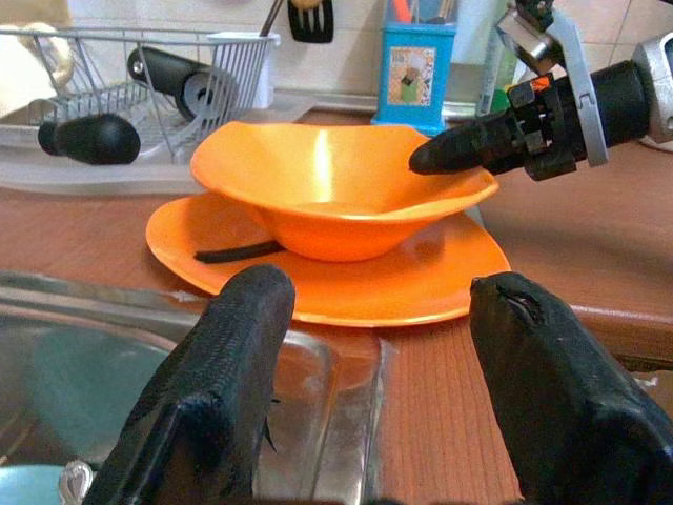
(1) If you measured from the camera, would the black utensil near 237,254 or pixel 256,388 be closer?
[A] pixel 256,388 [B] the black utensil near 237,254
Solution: A
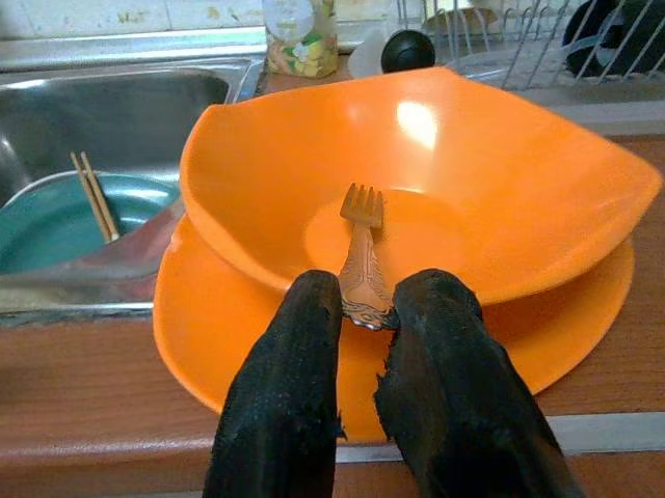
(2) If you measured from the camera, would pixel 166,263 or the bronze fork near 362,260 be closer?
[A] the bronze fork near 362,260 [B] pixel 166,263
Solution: A
